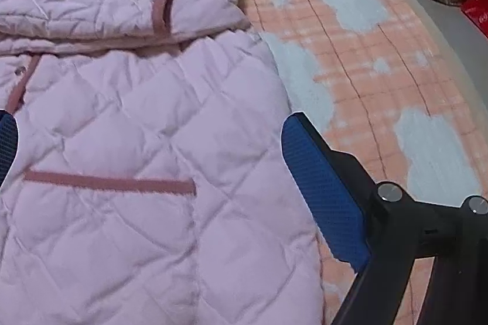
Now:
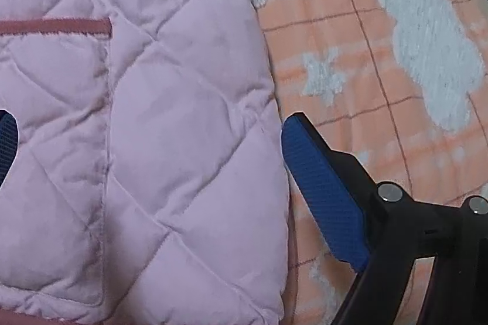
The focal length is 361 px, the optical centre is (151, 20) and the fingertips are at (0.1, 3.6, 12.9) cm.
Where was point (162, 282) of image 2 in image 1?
out of view
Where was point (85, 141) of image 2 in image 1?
[183, 277]
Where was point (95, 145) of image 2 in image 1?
[190, 279]
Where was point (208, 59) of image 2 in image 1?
[271, 215]
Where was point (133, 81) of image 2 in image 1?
[216, 232]
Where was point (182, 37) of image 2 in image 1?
[252, 198]
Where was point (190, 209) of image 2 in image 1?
[259, 320]
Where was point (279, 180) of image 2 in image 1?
[318, 294]
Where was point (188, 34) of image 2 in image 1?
[256, 195]
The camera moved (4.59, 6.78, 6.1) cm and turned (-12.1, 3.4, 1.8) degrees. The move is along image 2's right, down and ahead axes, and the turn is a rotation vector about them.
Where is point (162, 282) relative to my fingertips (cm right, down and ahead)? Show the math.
In image 1: out of view, so can't triangulate
Depth: about 12.1 cm
Right of the camera: about 0.5 cm
Down from the camera: about 10.9 cm
From the fingertips = (right, down, depth) - fingertips = (0.5, 10.9, 12.1) - (0.1, 3.6, 12.9) = (0.4, 7.3, -0.8) cm
Between the fingers? no
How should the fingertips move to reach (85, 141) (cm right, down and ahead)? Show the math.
In image 1: (183, 277)
Lens distortion: too large to triangulate
Depth: about 16.8 cm
Right of the camera: about -3.2 cm
Down from the camera: about 5.9 cm
From the fingertips = (right, down, depth) - fingertips = (-3.2, 5.9, 16.8) - (0.1, 3.6, 12.9) = (-3.3, 2.3, 3.9) cm
Between the fingers? no
